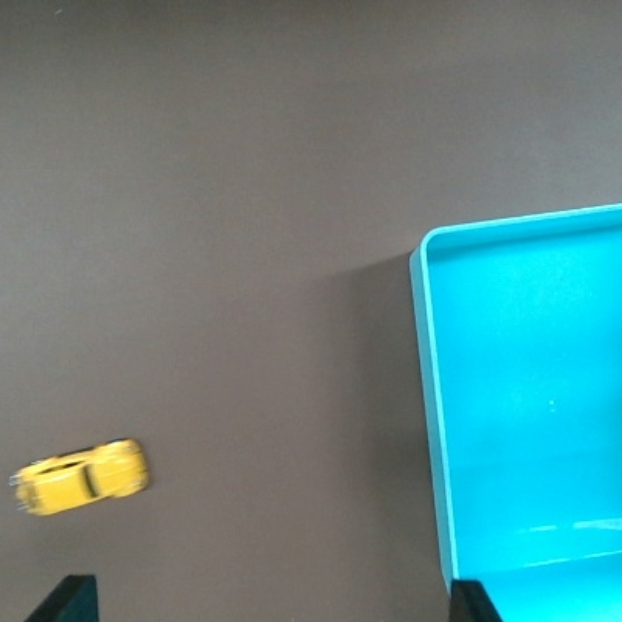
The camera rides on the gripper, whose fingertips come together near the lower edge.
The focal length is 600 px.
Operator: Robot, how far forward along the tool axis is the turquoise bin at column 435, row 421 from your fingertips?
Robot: 11.3 inches.
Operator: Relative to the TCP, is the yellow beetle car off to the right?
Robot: Nope.
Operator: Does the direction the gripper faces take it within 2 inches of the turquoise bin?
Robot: Nope.
